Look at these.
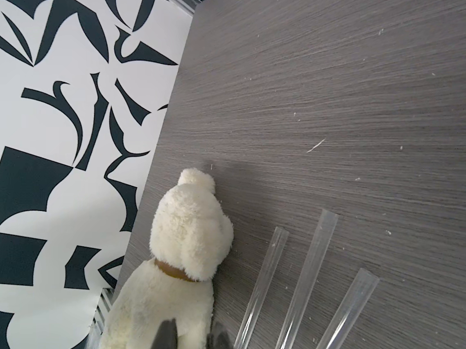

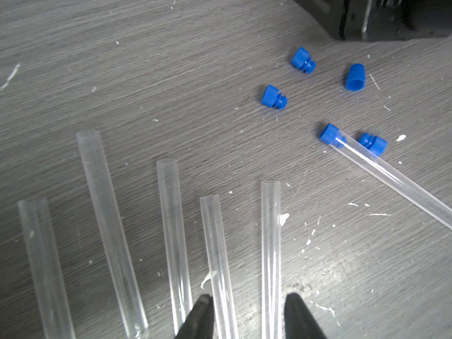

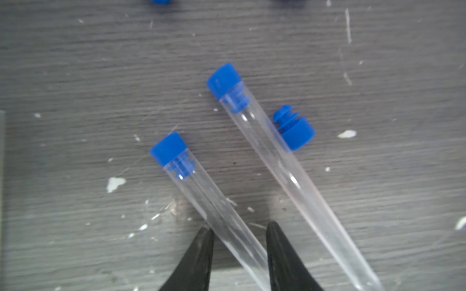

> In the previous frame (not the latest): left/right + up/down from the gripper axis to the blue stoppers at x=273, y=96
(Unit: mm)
Adjust 26 millimetres to the right and 64 millimetres up.
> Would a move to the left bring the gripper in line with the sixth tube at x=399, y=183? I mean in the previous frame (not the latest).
No.
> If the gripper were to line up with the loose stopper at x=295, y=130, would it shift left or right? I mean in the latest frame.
The answer is right.
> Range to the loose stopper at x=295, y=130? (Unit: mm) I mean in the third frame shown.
Looks like 82 millimetres.
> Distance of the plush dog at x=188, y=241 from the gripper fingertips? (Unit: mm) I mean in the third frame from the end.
215 millimetres in a straight line.
